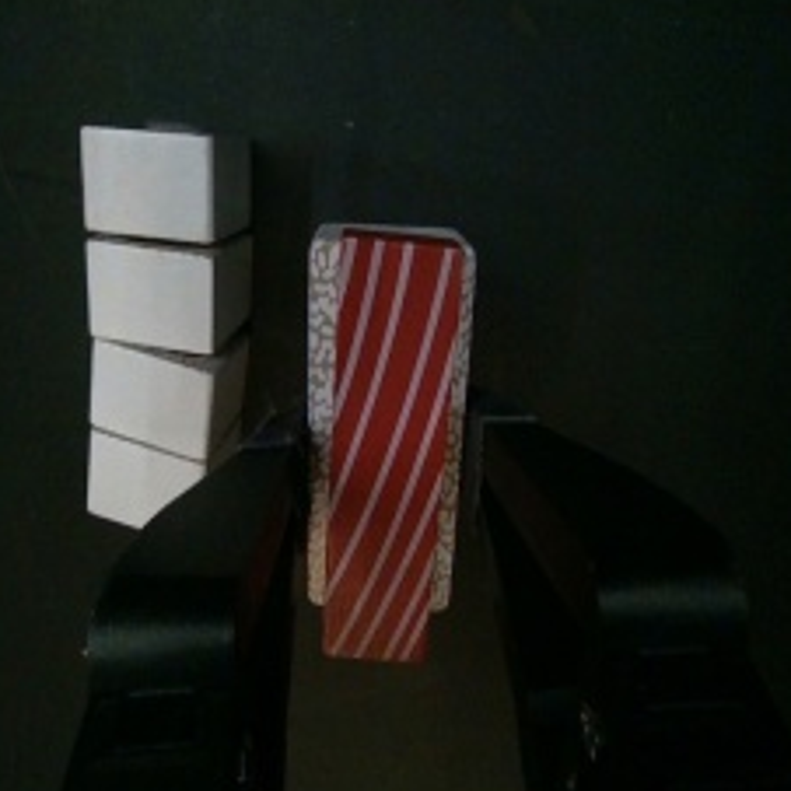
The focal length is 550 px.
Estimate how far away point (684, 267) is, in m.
0.152
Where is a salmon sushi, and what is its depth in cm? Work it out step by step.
Position in the image: (393, 432)
Endpoints: (313, 442), (460, 442)
Apparent size = 460 − 313 = 147 px
True size ≈ 3.2 cm
Depth = focal length × true size ÷ apparent size = 550 × 3.2 ÷ 147 = 12.0 cm
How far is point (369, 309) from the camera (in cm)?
11.4
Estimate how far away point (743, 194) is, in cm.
14.6
